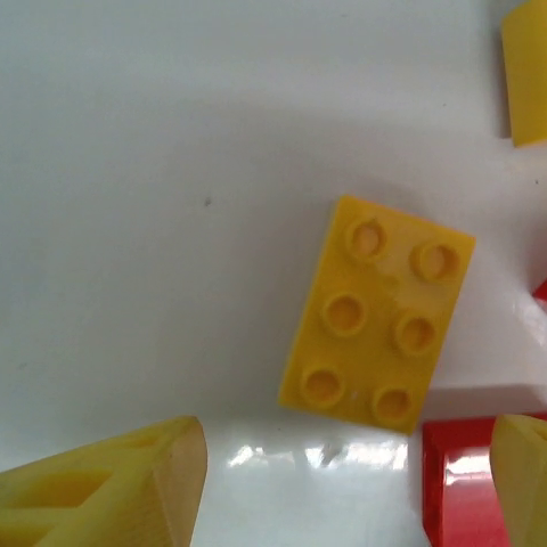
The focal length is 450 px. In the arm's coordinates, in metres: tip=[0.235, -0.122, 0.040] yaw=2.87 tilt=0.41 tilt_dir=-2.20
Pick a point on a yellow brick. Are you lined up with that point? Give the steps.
Yellow brick: pixel (376, 313)
Where the gripper would land: (344, 431)
Offset right in the image ≈ 0.006 m
Offset up in the image ≈ 0.026 m
Image right, in the arm's axes = (cos(yaw), sin(yaw)) = (cos(2.87), sin(2.87)) = (-0.963, 0.268)
Image up, in the arm's axes = (-sin(yaw), cos(yaw)) = (-0.268, -0.963)
Move = offset right × image right + offset up × image up = 0.006 × (-0.963, 0.268) + 0.026 × (-0.268, -0.963) = (-0.013, -0.023) m
Target = tip + move = (0.235, -0.122) + (-0.013, -0.023) = (0.222, -0.145) m
Distance to move = √((-0.013)² + (-0.023)²) = 0.026 m
Lined up (within 0.02 m)? 0.026 ≥ 0.02, so no
